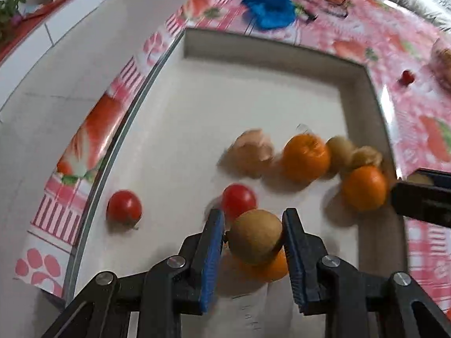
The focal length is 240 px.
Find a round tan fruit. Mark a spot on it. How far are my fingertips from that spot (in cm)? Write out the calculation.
Where the fingertips would meet: pixel (251, 218), depth ≈ 13.1 cm
Round tan fruit: pixel (254, 237), depth ≈ 10.0 cm
Ahead = object depth - fingertip depth = 10.0 - 13.1 = -3.1 cm
Right of the fingertips ≈ 0.1 cm
Down from the fingertips ≈ 0.1 cm
Straight-line distance = √(ahead² + right² + down²) = √((-3.1)² + 0.1² + 0.1²) = 3.1 cm
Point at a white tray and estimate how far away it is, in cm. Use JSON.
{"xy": [219, 85], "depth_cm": 23.2}
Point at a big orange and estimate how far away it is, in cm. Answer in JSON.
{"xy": [366, 188], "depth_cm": 15.7}
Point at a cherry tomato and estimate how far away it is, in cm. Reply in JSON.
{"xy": [123, 207], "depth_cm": 13.7}
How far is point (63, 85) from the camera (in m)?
0.912
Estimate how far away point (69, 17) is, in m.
1.047
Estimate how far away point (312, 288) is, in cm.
6.8
